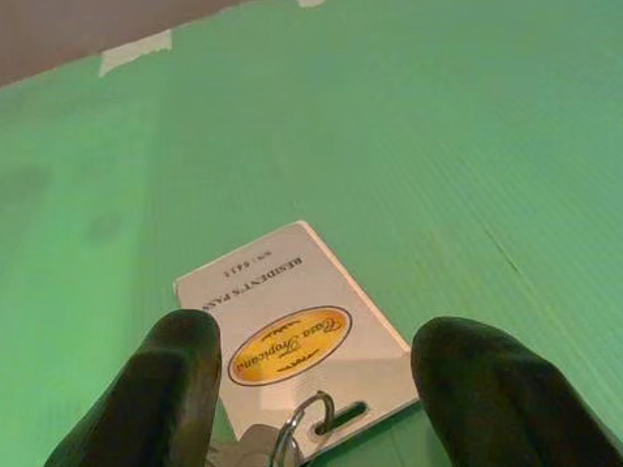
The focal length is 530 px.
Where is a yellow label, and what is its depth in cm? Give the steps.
Position in the image: (295, 342)
Edge pixels: (229, 376), (349, 315)
Apparent size = √((349 − 229)² + (376 − 315)²) = 135 px
Physical size ≈ 4.0 cm
Depth = focal length × physical size / apparent size = 530 × 4.0 / 135 = 15.7 cm
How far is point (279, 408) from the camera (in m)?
0.144
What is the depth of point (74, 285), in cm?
23.1
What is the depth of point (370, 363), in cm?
14.8
